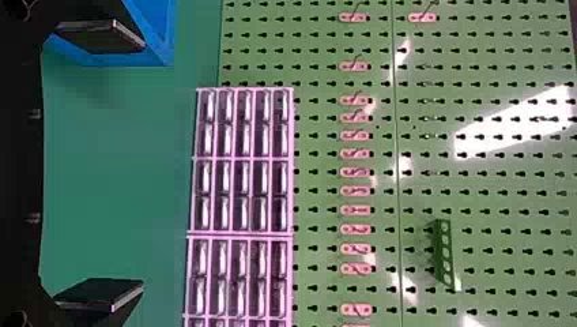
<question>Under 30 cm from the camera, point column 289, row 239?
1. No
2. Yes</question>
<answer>1</answer>
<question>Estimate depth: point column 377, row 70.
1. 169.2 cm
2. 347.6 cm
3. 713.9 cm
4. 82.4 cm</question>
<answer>4</answer>
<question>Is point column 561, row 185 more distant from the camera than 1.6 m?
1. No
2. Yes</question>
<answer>1</answer>
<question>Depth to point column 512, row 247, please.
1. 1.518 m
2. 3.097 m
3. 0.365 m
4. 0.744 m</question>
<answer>4</answer>
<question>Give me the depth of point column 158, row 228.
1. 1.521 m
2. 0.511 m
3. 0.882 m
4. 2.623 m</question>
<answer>2</answer>
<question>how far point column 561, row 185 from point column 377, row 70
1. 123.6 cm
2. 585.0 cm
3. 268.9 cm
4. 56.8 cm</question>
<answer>4</answer>
